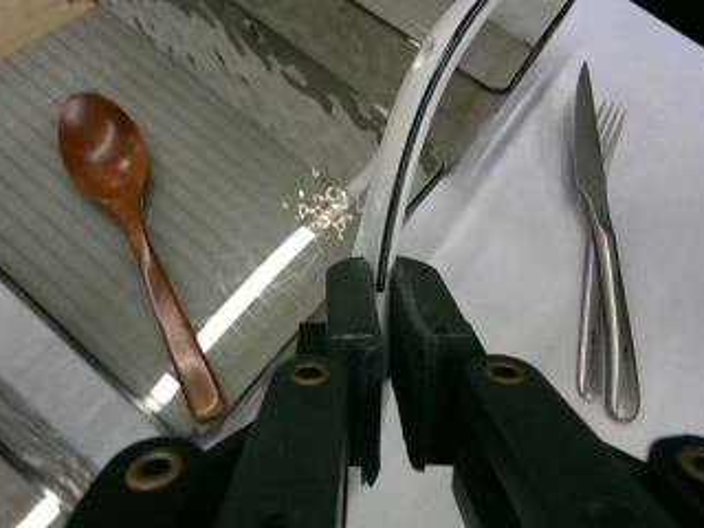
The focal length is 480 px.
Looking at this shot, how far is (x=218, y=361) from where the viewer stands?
0.23m

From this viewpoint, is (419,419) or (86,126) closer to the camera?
(419,419)

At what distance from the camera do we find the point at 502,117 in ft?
1.08

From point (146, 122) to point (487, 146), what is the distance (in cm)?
21.2

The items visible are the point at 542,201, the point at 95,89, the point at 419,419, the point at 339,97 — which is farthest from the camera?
the point at 542,201

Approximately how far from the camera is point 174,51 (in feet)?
0.94

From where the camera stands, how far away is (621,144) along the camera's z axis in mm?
340

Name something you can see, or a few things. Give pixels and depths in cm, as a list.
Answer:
- thin white plastic utensil [412, 141]: 9.6 cm

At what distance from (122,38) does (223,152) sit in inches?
4.11

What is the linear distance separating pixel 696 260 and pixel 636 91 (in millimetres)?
139

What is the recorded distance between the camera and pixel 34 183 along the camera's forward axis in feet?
0.80

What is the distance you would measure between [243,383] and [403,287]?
0.16 meters

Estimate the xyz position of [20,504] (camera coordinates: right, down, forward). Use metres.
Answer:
(-0.136, 0.099, 0.191)

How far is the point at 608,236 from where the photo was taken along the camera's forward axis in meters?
0.29

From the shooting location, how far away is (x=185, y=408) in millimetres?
217

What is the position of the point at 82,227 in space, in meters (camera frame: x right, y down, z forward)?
(-0.138, -0.019, 0.239)

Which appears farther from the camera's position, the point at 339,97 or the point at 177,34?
the point at 177,34

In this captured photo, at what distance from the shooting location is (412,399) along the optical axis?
7.9 centimetres
